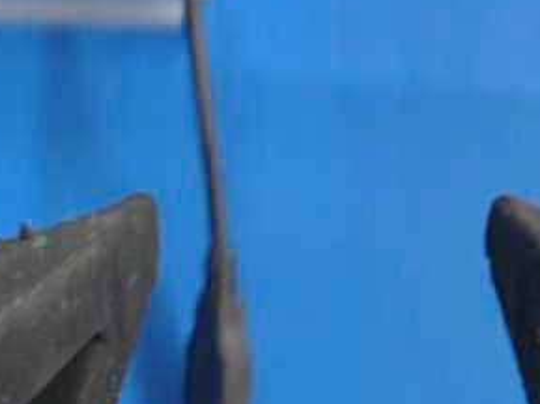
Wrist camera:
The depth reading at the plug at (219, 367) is 0.243 m.
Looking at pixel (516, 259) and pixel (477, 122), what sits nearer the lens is pixel (516, 259).
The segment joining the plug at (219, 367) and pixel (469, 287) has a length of 0.066 m.
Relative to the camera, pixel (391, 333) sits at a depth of 0.268 m.
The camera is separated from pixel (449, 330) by 0.271 m.
